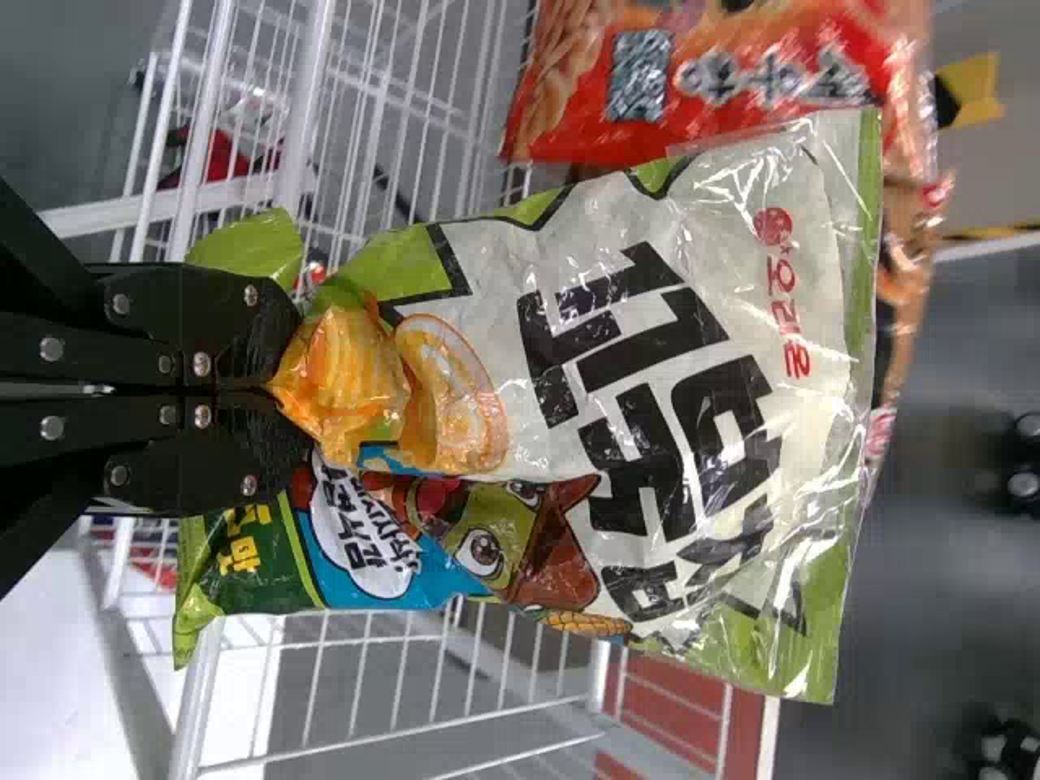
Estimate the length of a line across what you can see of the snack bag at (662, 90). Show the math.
True span ~ 21.2 cm
Edges: (517, 90), (927, 90)
Span in the image = 927 - 517 = 410 px
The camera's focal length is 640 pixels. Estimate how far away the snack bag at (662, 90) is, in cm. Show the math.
Depth = focal length * true span / span in the image = 640 * 21.2 / 410 = 33.1 cm
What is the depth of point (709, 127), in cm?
32.9
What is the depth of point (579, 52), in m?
0.35
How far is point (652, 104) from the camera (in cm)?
33.5
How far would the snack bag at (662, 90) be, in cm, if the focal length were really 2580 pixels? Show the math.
Depth = focal length * true span / span in the image = 2580 * 21.2 / 410 = 133.4 cm
